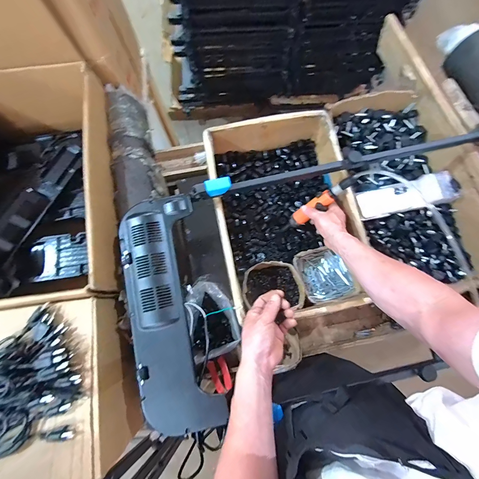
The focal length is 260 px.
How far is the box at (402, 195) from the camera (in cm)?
74.2
